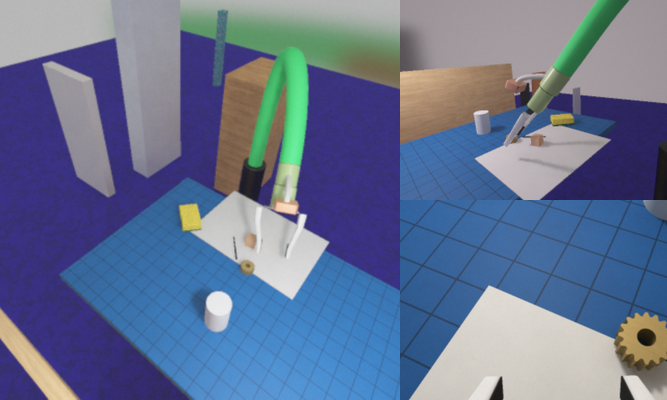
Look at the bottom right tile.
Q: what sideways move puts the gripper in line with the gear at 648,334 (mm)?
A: right: 64
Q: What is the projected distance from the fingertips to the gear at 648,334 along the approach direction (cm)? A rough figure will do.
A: 5
